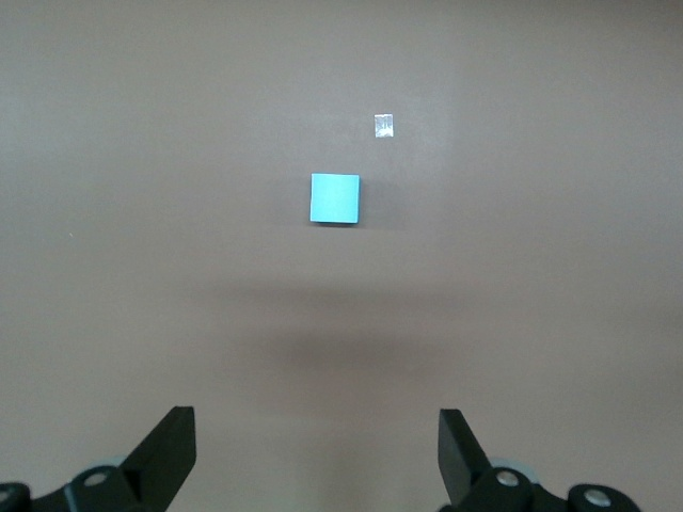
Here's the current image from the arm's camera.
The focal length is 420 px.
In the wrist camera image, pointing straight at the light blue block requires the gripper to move up.
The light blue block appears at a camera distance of 0.53 m.
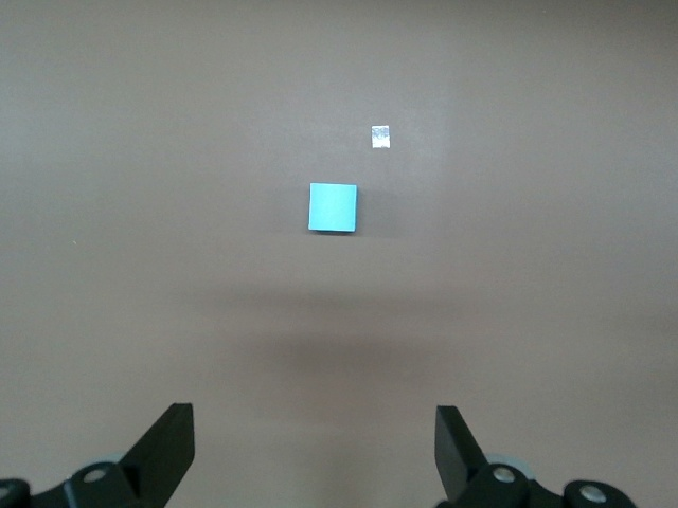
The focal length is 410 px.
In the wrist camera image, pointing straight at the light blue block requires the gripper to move up.
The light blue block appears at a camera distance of 0.55 m.
